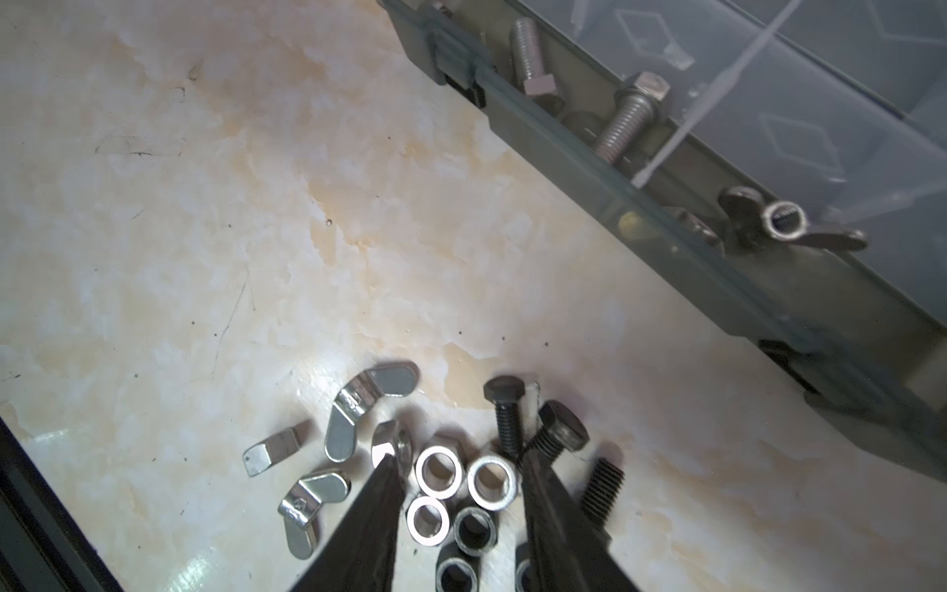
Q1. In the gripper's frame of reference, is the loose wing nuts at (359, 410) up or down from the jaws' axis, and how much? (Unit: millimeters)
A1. The gripper should go 41 mm down.

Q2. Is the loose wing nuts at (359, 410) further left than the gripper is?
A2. Yes

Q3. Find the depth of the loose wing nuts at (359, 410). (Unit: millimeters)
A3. Somewhere near 166 mm.

